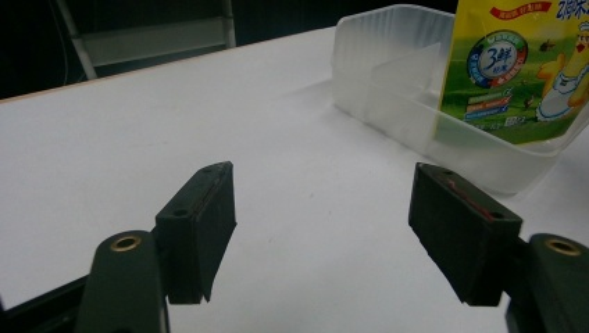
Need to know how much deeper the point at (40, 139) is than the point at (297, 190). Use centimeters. 4.0 cm
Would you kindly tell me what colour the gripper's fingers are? The gripper's fingers are black.
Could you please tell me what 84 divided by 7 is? It is 12.
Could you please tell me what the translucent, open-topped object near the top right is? It is a plastic bin or tray.
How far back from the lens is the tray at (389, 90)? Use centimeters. 28.7 cm
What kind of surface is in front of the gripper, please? It is a smooth, flat tabletop.
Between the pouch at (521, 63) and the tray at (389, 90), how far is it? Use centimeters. 10.8 cm
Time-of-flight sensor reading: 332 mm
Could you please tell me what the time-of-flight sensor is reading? The time-of-flight sensor is reading 332 mm.
